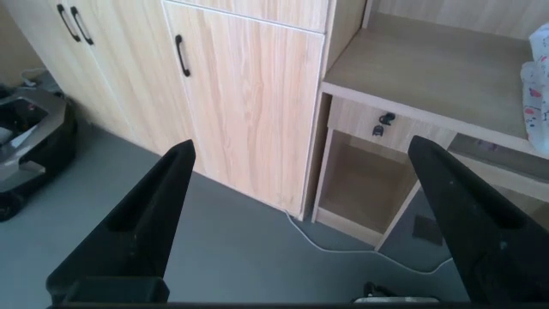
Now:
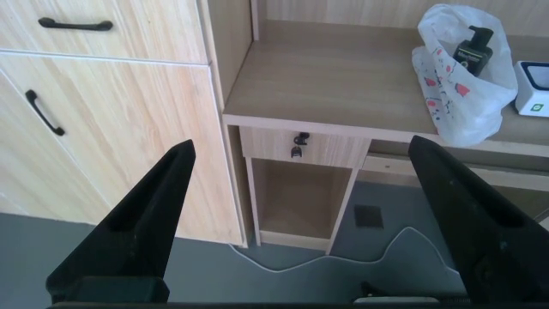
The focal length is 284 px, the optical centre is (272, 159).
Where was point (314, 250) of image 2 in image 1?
[364, 242]
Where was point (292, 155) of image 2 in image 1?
[373, 134]
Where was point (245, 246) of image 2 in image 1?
[300, 219]
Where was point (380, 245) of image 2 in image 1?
[434, 259]
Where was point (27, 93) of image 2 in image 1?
[176, 37]
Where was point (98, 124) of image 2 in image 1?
[217, 72]
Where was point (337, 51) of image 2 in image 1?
[441, 51]
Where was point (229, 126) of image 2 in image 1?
[324, 94]
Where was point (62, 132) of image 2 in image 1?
[188, 74]
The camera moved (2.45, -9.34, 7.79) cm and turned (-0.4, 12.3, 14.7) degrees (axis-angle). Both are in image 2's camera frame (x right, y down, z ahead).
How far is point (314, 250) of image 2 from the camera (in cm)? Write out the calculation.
Same point in image 1: (364, 242)
Lens distortion: small
Corrected for the turn = (364, 242) rotated by (0.4, -12.3, -14.7) degrees = (317, 219)
Disparity in y = 219 − 250 = -31 px
Pixels from centre = 219 − 159 = 60 px
Depth = (focal length × move down − pixels from centre × move ahead) ÷ disparity = (284 × (-9.34) − 60 × 7.79) ÷ (-31) = (-2652.56 − 467.4) ÷ (-31) = -3119.96 ÷ (-31) = 100.6 cm
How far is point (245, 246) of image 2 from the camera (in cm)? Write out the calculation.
Same point in image 1: (300, 219)
Lens distortion: small
Corrected for the turn = (300, 219) rotated by (0.4, -12.3, -14.7) degrees = (254, 215)
Disparity in y = 215 − 246 = -31 px
Pixels from centre = 215 − 159 = 56 px
Depth = (focal length × move down − pixels from centre × move ahead) ÷ disparity = (284 × (-9.34) − 56 × 7.79) ÷ (-31) = (-2652.56 − 436.24) ÷ (-31) = -3088.8 ÷ (-31) = 99.6 cm
